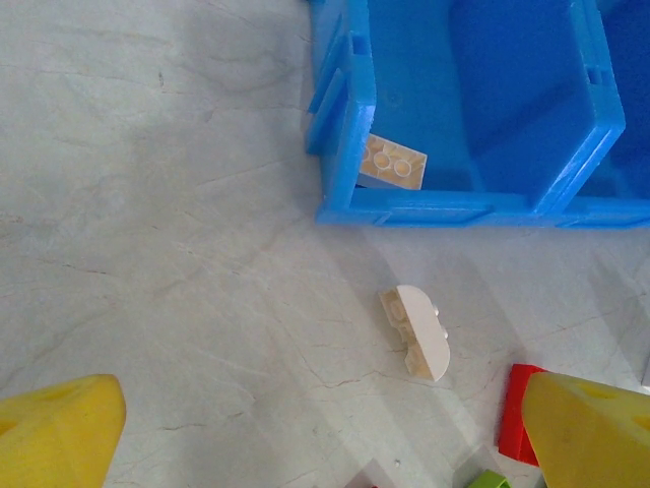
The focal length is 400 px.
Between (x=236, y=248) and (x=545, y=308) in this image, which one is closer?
(x=236, y=248)

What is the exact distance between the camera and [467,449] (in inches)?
10.88

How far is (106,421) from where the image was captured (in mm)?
87

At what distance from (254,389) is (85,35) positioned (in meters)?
0.27

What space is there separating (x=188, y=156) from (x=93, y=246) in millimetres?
84

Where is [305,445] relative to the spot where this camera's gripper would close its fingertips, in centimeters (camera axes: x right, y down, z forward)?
(-1.0, 9.1, 15.8)

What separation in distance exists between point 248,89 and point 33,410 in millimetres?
266

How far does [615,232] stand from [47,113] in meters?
0.46

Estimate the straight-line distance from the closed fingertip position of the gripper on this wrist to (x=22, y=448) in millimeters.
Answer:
57

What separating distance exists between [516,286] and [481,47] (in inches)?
7.53

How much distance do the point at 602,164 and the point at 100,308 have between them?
42.9cm

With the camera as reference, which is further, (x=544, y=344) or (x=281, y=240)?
(x=544, y=344)

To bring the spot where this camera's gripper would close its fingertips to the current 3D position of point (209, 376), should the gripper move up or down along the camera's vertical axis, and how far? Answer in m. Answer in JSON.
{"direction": "down", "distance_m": 0.046}

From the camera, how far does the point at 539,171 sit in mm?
256

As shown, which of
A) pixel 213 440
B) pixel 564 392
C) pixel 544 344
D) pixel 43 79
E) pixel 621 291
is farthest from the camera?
pixel 621 291

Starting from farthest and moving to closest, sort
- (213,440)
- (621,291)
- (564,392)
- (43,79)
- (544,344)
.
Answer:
(621,291)
(544,344)
(43,79)
(213,440)
(564,392)

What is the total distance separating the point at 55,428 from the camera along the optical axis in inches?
2.79

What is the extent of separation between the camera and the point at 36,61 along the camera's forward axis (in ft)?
0.86

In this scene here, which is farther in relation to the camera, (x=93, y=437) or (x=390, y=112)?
(x=390, y=112)

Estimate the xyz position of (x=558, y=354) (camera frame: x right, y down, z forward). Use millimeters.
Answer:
(188, 86, 311)

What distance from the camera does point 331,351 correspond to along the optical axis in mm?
268

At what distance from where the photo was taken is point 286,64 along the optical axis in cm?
30.8

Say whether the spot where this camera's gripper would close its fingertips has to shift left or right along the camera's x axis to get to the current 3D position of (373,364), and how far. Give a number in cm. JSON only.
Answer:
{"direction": "right", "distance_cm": 3.6}

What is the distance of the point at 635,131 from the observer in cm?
35.3

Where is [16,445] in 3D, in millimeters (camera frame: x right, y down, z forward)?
(-48, 32, 62)

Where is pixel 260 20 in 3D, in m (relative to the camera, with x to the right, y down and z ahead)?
(-0.046, -0.176, 0.310)

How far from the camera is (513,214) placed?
0.26 metres
